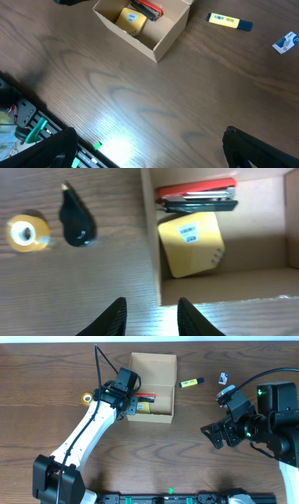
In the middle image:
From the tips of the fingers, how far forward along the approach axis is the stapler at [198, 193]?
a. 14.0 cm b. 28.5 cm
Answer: a. 14.0 cm
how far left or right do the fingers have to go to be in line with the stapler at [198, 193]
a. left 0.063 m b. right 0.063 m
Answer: b. right 0.063 m
